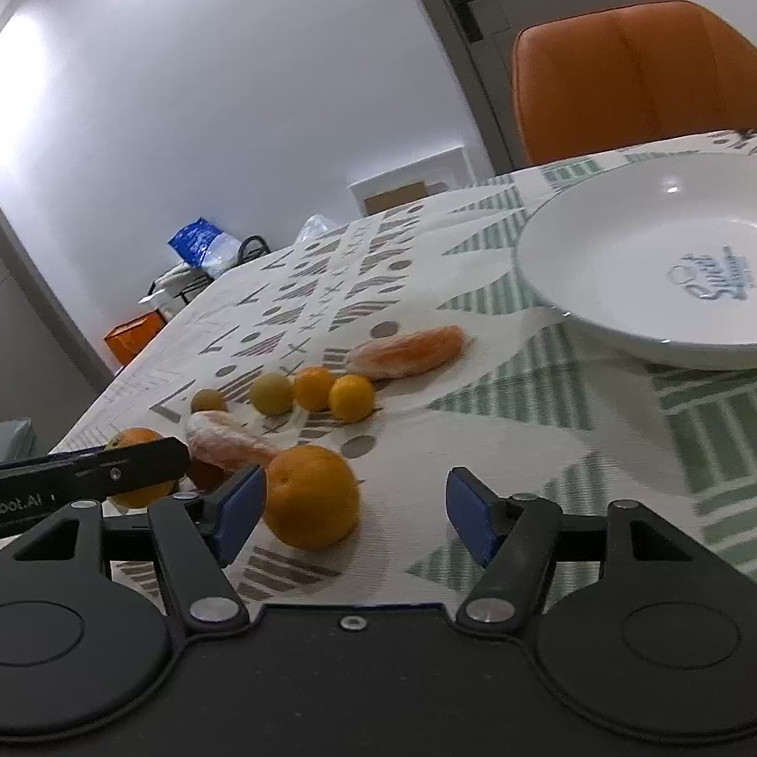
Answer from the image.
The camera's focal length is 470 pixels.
Input: Teleop here, how wide is the yellow-green fruit located at (x=271, y=393) so I can set the jaws? (Unit: millimeters)
Output: About 27 millimeters, judging by the image.
Input: How far is the white plate located at (x=691, y=259) to the yellow-green fruit located at (x=271, y=393)? (Unit: millimeters)
Output: 256 millimeters or so.
